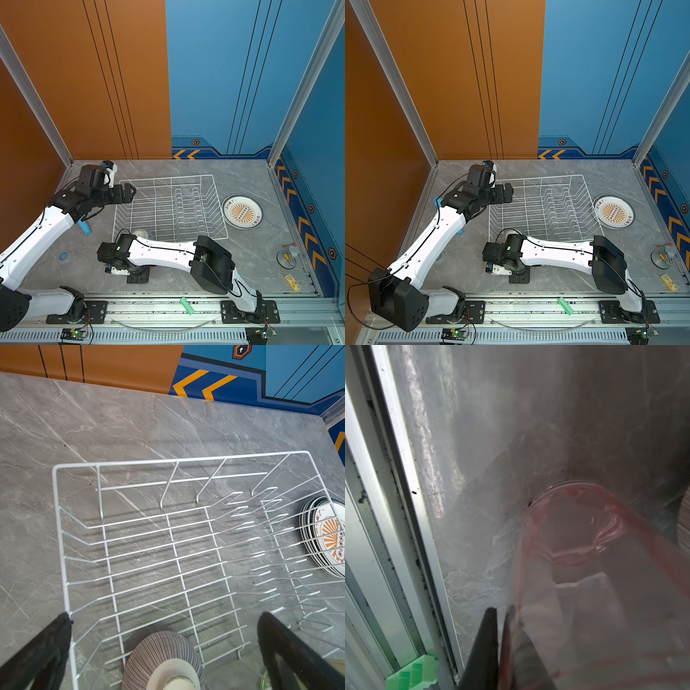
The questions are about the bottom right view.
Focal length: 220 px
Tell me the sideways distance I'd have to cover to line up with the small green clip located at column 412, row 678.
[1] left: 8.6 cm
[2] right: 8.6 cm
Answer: [1] left: 8.6 cm
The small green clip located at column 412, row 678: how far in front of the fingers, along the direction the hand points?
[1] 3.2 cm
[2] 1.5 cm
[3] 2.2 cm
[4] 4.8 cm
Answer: [4] 4.8 cm
